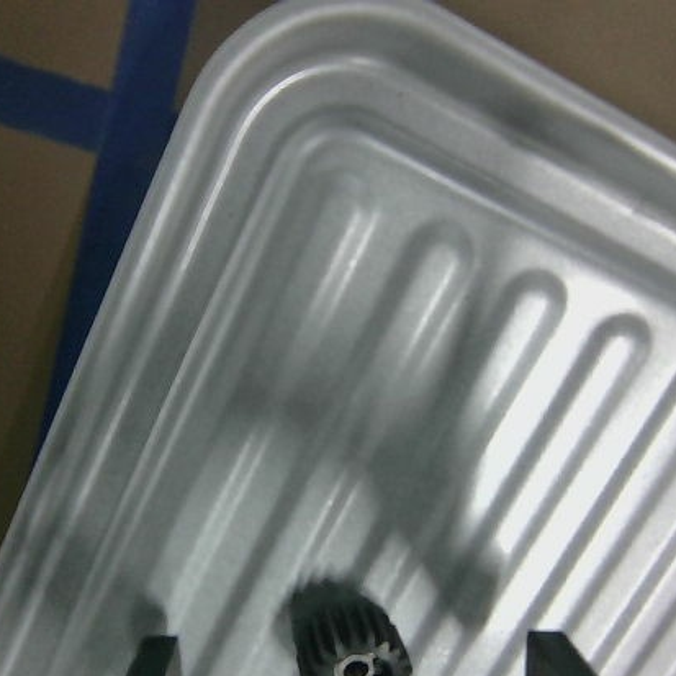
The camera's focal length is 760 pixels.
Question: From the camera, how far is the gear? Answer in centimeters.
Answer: ~15.2 cm

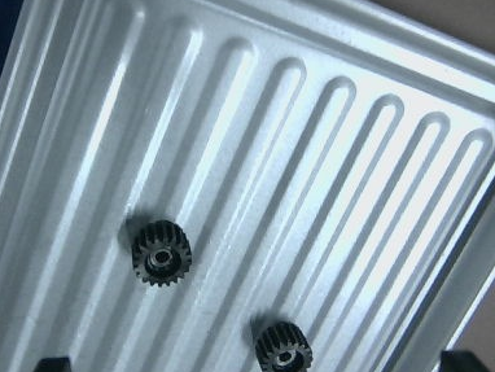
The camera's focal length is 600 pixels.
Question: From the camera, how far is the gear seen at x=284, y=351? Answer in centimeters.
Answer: ~23.9 cm

